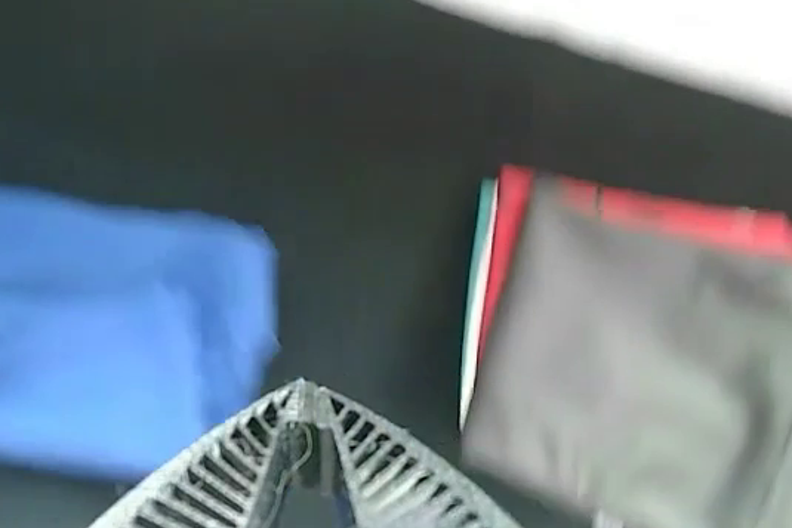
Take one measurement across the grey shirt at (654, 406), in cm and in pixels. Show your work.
Actual size ≈ 15.2 cm
Edge pixels: (617, 517), (709, 247)
Size in the image = √((709 − 617)² + (517 − 247)²) = 285 px
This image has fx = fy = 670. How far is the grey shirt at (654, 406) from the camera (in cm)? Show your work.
Distance = focal length × actual size / size in the image = 670 × 15.2 / 285 = 35.7 cm
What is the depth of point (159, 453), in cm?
34.0
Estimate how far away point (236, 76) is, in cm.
41.8
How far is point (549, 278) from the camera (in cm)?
34.8
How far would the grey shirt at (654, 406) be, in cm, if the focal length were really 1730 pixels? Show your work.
Distance = focal length × actual size / size in the image = 1730 × 15.2 / 285 = 92.3 cm
